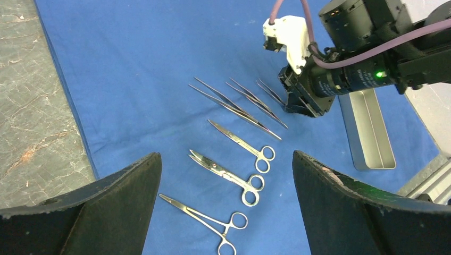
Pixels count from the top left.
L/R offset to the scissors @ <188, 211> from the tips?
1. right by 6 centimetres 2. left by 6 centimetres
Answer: 2.
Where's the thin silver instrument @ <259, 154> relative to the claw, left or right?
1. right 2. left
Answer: 1.
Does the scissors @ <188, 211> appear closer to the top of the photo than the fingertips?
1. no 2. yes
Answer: 1.
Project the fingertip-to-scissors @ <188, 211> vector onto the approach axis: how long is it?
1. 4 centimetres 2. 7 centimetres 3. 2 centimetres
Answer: 1.
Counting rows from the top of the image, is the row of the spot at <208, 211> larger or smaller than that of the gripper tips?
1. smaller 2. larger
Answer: 2.
